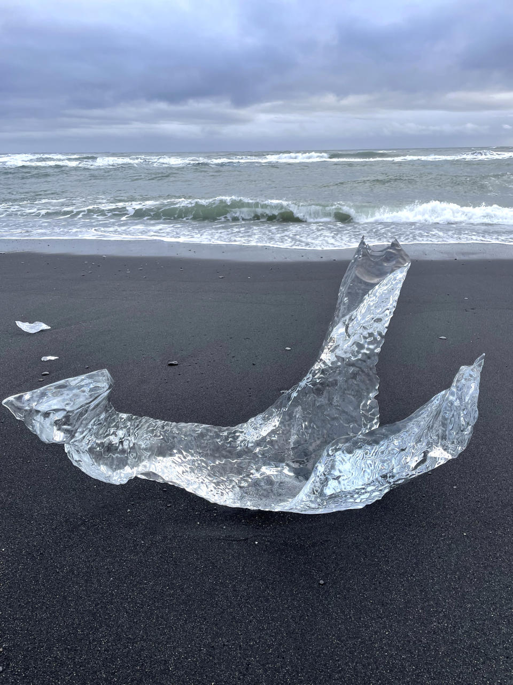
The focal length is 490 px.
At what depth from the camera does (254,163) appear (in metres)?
28.4

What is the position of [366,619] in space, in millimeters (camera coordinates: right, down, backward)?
(335, 839, -1502)

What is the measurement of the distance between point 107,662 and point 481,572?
3.99ft

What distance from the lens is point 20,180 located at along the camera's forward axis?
20.1m

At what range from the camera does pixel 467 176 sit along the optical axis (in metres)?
17.8

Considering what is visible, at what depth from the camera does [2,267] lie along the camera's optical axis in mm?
6250

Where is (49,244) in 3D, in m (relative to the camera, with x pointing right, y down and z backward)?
(-3.32, -1.57, -7.95)

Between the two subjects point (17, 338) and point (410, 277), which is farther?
point (410, 277)

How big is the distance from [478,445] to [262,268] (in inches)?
161

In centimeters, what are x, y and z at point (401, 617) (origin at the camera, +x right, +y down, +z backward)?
(44, 84, -151)

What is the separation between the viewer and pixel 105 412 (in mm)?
2033

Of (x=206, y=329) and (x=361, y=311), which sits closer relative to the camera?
(x=361, y=311)

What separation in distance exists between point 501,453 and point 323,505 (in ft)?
3.62

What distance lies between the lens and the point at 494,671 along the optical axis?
1336 mm

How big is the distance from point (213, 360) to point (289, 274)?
105 inches

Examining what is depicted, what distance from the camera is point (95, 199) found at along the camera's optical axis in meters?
13.5

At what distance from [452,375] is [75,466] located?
2.32m

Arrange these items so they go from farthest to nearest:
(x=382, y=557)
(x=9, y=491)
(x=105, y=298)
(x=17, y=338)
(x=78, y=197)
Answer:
(x=78, y=197) → (x=105, y=298) → (x=17, y=338) → (x=9, y=491) → (x=382, y=557)

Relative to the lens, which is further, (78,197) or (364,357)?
(78,197)

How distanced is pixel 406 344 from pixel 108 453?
2444 mm

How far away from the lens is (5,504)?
78.7 inches

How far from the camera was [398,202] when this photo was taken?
1203 centimetres

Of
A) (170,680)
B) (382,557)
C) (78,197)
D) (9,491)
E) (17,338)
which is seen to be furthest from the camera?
(78,197)
